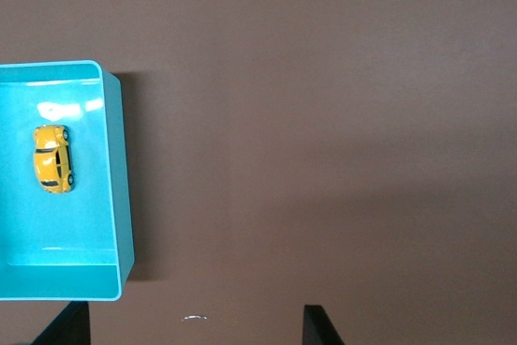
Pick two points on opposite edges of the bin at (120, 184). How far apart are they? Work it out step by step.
Physical size: about 32.3 cm
Opposite edges: (17, 64), (36, 300)
Apparent size = sqrt((36 - 17)^2 + (300 - 64)^2) = 237 px
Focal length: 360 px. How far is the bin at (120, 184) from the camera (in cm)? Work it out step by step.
Distance = focal length * physical size / apparent size = 360 * 32.3 / 237 = 49.1 cm
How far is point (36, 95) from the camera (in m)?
0.555
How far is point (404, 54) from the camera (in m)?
0.519
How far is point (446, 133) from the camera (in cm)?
53.8
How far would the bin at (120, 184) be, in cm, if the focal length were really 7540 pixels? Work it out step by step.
Distance = focal length * physical size / apparent size = 7540 * 32.3 / 237 = 1027.6 cm
